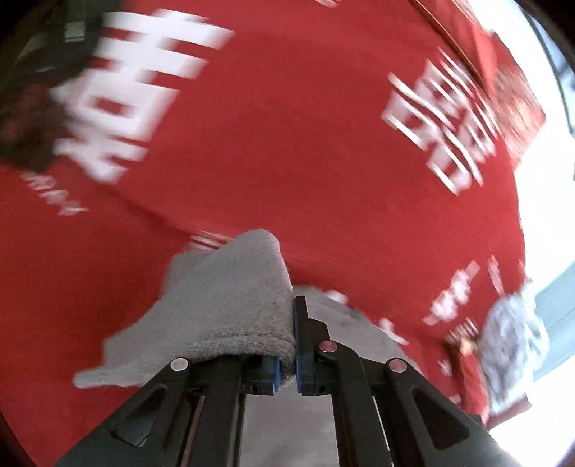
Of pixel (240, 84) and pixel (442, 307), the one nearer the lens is pixel (240, 84).
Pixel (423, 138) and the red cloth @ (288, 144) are 18.4 cm apart.
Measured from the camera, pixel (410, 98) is 20.3 cm away.
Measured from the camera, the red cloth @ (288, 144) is 22.7 cm away.
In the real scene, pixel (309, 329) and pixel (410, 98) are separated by 28.7 cm, point to point.
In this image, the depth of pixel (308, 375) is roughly 6.6 cm.
